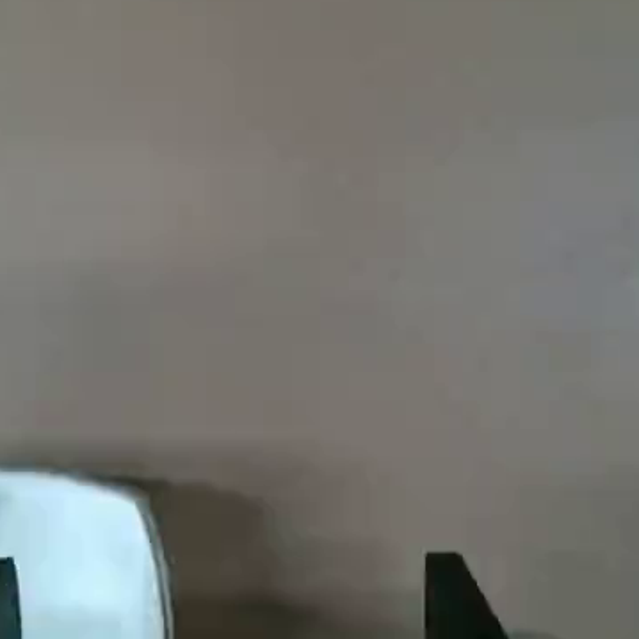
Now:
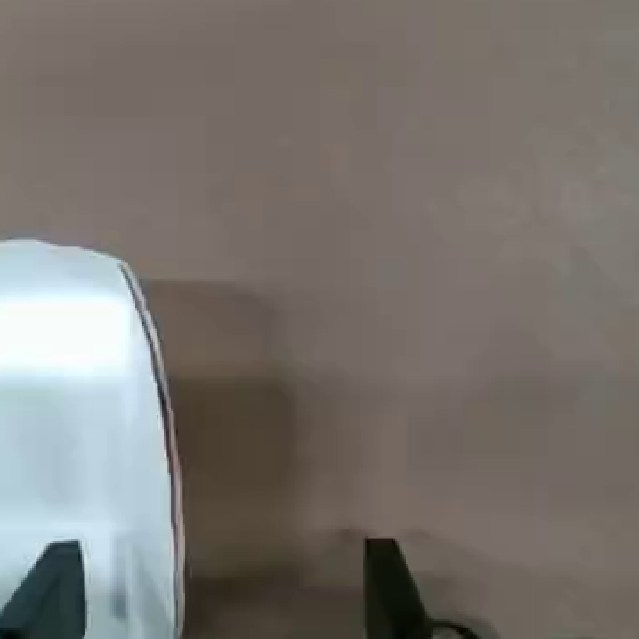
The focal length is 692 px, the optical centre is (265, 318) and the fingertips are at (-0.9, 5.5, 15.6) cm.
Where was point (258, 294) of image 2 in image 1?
[263, 498]
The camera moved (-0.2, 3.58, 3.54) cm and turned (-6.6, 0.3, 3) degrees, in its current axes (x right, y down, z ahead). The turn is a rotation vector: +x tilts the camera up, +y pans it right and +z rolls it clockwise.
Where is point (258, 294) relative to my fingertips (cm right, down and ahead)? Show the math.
Same point in image 1: (263, 498)
Lens distortion: small
Corrected for the turn = (263, 498) rotated by (6.6, -0.3, -3) degrees = (267, 415)
Shift in y = 415 − 294 = 121 px
Pixels from centre = 415 − 318 = 97 px
Depth = (focal length × move down − pixels from centre × move ahead) ÷ shift = (692 × 3.58 − 97 × 3.54) ÷ 121 = (2477.36 − 343.38) ÷ 121 = 2133.98 ÷ 121 = 17.6 cm
Right of the camera = (x − centre x) × depth ÷ focal length = (258 − 265) × 17.6 ÷ 692 = -0.2 cm
Down from the camera = (y − centre y) × depth ÷ focal length = (294 − 318) × 17.6 ÷ 692 = -0.6 cm
Offset = (right, down, depth) − fingertips = (-0.2, -0.6, 17.6) − (-0.9, 5.5, 15.6) = (0.7, -6.1, 2.0) cm
Between the fingers? no
